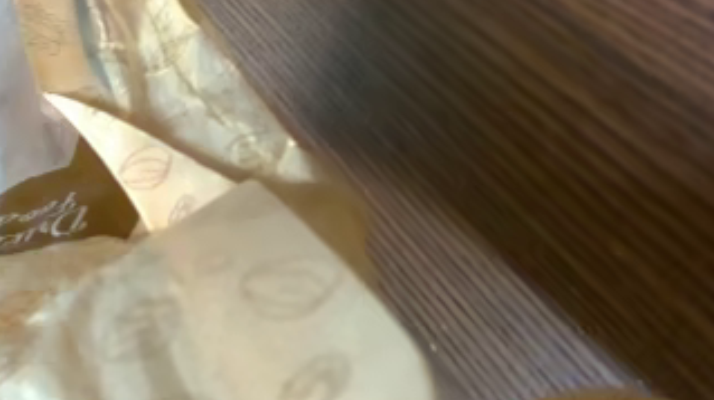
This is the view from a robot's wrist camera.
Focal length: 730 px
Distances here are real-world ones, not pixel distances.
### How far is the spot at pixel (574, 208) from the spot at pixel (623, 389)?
approx. 39 millimeters

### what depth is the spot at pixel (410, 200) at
approx. 204 millimeters

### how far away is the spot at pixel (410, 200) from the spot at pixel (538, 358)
approx. 53 millimeters

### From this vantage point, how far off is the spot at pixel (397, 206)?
approx. 208 millimeters

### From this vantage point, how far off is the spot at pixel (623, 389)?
approx. 161 millimeters

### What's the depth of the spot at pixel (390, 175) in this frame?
approx. 209 millimeters

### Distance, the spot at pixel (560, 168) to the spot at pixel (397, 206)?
approx. 52 millimeters

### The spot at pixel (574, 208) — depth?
approx. 168 millimeters

